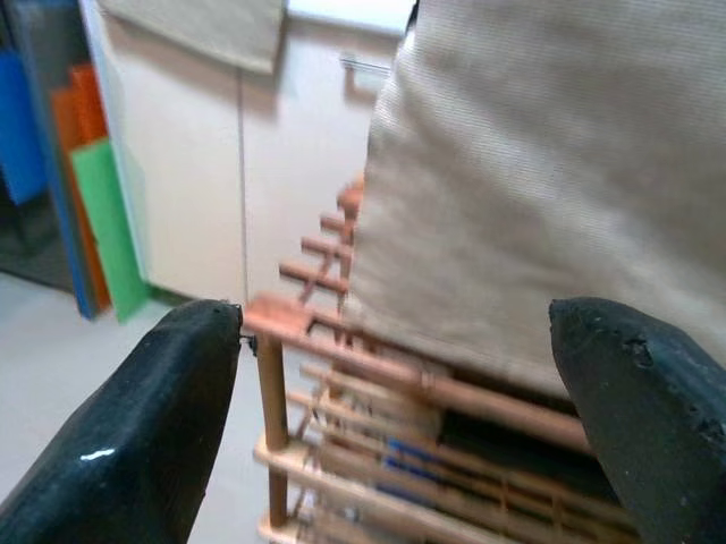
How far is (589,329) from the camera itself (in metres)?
0.086

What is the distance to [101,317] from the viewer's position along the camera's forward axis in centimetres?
108.8

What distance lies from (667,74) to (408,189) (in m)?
0.111

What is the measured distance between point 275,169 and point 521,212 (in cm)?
64.7

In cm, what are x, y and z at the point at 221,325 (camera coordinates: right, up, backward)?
(-2.7, -1.1, -8.6)

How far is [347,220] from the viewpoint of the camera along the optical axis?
49.4 cm

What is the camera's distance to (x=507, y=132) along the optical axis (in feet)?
0.633

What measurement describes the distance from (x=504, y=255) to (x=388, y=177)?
0.223 feet

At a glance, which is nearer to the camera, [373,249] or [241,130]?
[373,249]

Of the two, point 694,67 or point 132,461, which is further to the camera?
point 694,67

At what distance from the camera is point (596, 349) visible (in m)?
0.083

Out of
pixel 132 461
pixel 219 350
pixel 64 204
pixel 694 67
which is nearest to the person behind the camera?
pixel 132 461

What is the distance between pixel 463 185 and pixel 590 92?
2.45 inches

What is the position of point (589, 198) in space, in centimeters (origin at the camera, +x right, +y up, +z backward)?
(9.5, 2.9, -19.4)

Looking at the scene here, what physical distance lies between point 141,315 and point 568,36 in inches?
44.72

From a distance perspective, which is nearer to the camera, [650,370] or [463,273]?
[650,370]

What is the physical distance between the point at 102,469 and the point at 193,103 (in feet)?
2.710

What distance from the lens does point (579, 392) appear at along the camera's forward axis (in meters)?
0.092

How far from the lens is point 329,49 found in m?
0.650

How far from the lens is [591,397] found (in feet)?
0.285

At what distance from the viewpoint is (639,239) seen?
0.196m

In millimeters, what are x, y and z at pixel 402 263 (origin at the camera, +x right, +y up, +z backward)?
(21, 2, -250)

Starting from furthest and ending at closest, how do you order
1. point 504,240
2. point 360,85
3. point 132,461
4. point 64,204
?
point 64,204 > point 360,85 > point 504,240 > point 132,461
